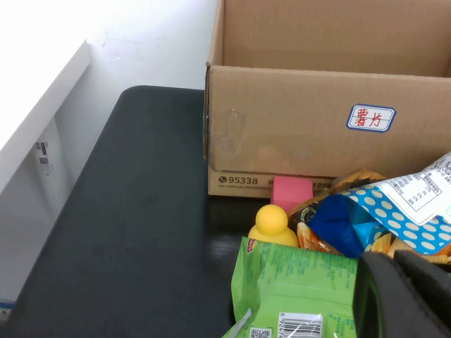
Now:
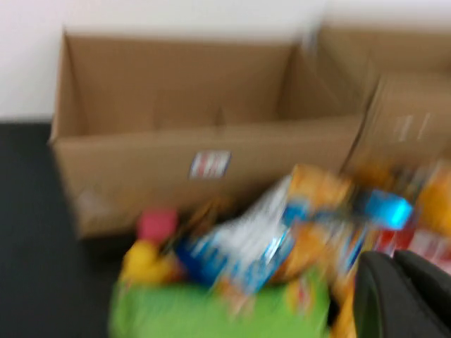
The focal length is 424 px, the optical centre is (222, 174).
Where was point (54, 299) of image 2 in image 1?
[167, 248]
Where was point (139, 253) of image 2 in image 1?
[269, 213]
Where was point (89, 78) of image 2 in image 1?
[236, 48]
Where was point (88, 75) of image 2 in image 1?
[236, 45]
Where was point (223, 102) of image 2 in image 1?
hidden
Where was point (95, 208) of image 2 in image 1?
[226, 163]
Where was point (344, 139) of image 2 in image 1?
out of view
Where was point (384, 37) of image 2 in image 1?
out of view
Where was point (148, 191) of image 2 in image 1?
[286, 152]
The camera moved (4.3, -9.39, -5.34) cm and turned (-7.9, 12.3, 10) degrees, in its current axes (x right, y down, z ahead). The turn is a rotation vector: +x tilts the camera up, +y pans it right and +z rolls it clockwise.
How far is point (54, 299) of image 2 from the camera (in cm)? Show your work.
Match in image 1: (167, 248)
Lens distortion: small
With the camera's turn undone = (167, 248) rotated by (7.9, -12.3, -10) degrees = (82, 208)
Disparity in y = 208 - 299 = -91 px
Pixels from centre = 208 - 174 = 34 px
Depth = (focal length × move down - pixels from centre × move ahead) / disparity = (424 × (-9.39) - 34 × (-5.34)) / (-91) = (-3981.36 - (-181.56)) / (-91) = -3799.8 / (-91) = 41.8 cm
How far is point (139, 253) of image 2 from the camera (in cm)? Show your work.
Match in image 1: (269, 213)
Lens distortion: small
With the camera's turn undone = (269, 213) rotated by (7.9, -12.3, -10) degrees = (179, 154)
Disparity in y = 154 - 253 = -99 px
Pixels from centre = 154 - 174 = -20 px
Depth = (focal length × move down - pixels from centre × move ahead) / disparity = (424 × (-9.39) - (-20) × (-5.34)) / (-99) = (-3981.36 - 106.8) / (-99) = -4088.16 / (-99) = 41.3 cm
